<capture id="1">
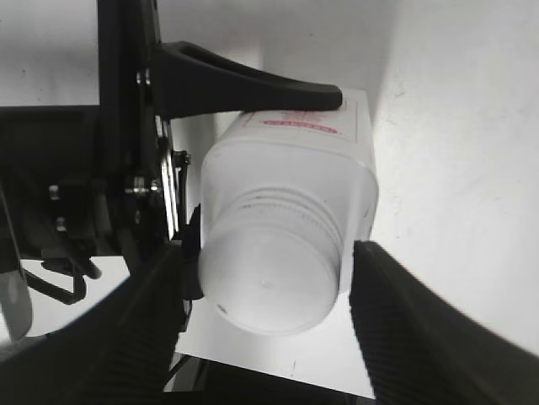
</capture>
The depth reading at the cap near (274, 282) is twelve centimetres.
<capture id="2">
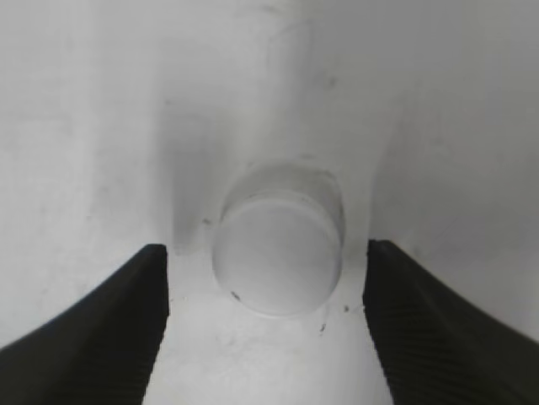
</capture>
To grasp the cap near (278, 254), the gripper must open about four centimetres.
